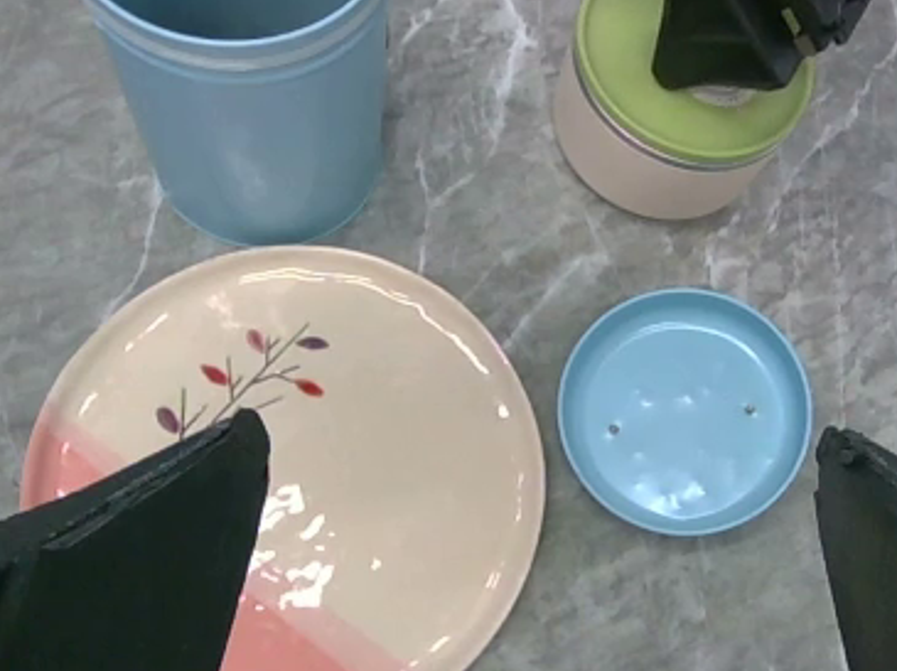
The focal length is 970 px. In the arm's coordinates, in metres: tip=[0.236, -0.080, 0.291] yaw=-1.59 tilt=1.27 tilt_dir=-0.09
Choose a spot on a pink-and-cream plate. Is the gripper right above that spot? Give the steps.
Pink-and-cream plate: pixel (323, 549)
Where the gripper would land: (418, 609)
Offset right in the picture ≈ -0.040 m
Offset up in the picture ≈ 0.022 m
Picture right, in the arm's axes = (cos(yaw), sin(yaw)) = (cos(-1.59), sin(-1.59)) = (-0.019, -1.000)
Picture up, in the arm's axes = (-sin(yaw), cos(yaw)) = (1.000, -0.019)
Move = offset right × picture right + offset up × picture up = -0.040 × (-0.019, -1.000) + 0.022 × (1.000, -0.019) = (0.023, 0.040) m
Goal = tip + move = (0.236, -0.080) + (0.023, 0.040) = (0.259, -0.040) m
Length of the move = √(0.023² + 0.040²) = 0.046 m
Lined up (within 0.02 m)? 0.046 ≥ 0.02, so no
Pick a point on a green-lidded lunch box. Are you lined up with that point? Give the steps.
Green-lidded lunch box: pixel (654, 141)
Where the gripper would land: (418, 609)
Offset right in the picture ≈ 0.085 m
Offset up in the picture ≈ 0.198 m
Picture right, in the arm's axes = (cos(yaw), sin(yaw)) = (cos(-1.59), sin(-1.59)) = (-0.019, -1.000)
Picture up, in the arm's axes = (-sin(yaw), cos(yaw)) = (1.000, -0.019)
Move = offset right × picture right + offset up × picture up = 0.085 × (-0.019, -1.000) + 0.198 × (1.000, -0.019) = (0.196, -0.089) m
Goal = tip + move = (0.236, -0.080) + (0.196, -0.089) = (0.432, -0.169) m
Length of the move = √(0.196² + (-0.089)²) = 0.215 m
Lined up (within 0.02 m)? 0.215 ≥ 0.02, so no
